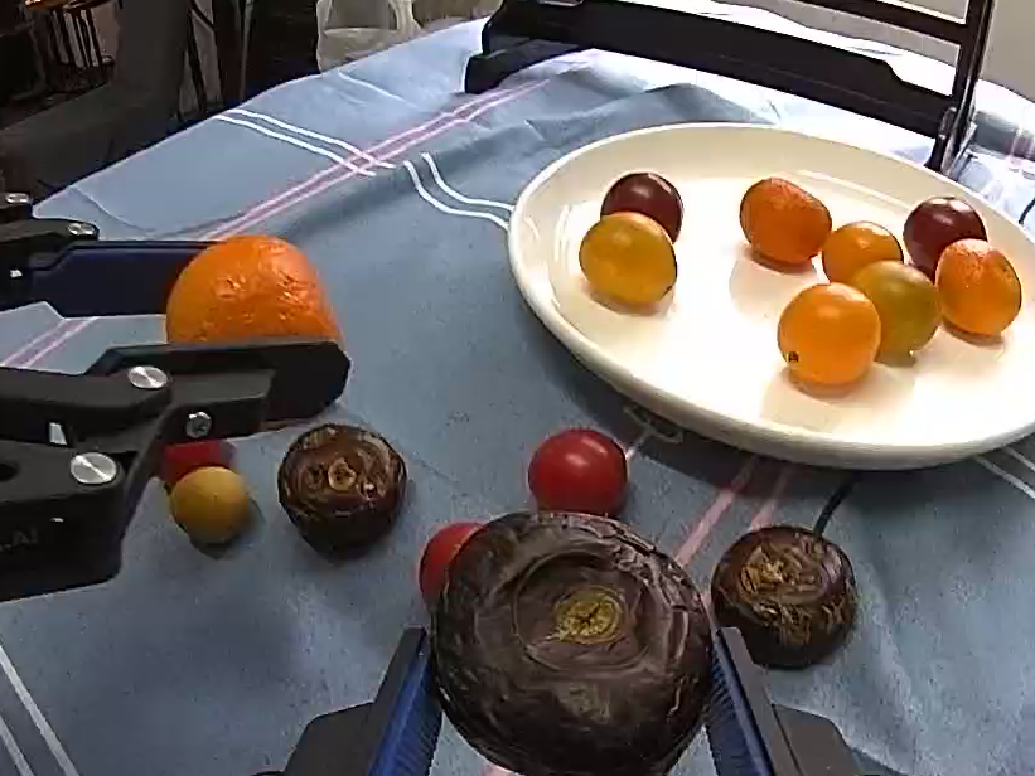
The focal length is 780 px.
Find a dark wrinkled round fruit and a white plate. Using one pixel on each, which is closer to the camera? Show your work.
Dark wrinkled round fruit: pixel (566, 633), depth ≈ 11.1 cm
White plate: pixel (699, 360), depth ≈ 29.8 cm
Comparison: 11.1 < 29.8
Closer: dark wrinkled round fruit
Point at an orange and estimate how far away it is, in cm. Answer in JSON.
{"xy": [251, 286], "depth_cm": 15.0}
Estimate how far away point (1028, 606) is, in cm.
22.0
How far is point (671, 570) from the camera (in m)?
0.121
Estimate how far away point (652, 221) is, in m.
0.308
